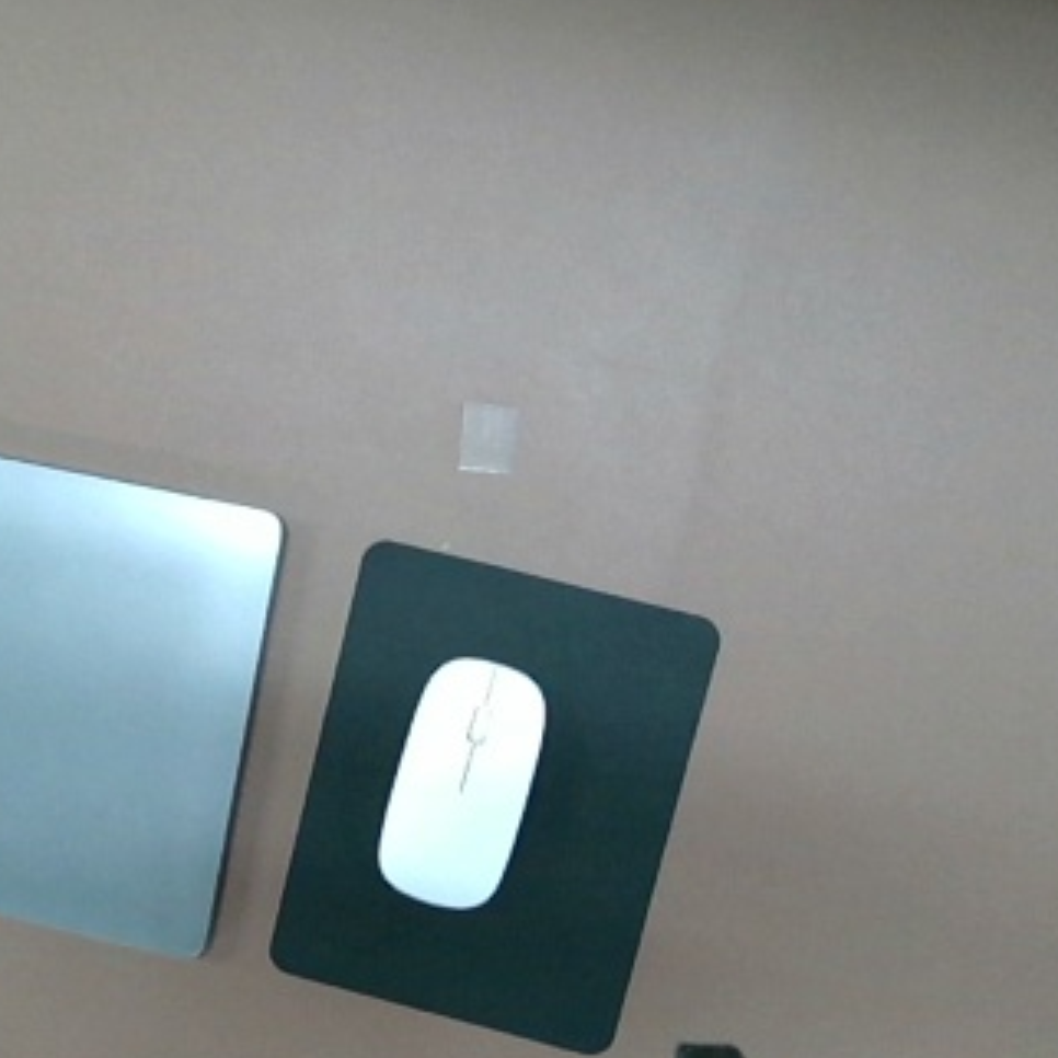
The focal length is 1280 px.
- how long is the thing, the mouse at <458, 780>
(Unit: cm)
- 11.5 centimetres
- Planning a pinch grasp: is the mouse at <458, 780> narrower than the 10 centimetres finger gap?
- yes
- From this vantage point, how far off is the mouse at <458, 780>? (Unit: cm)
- 57.6 centimetres
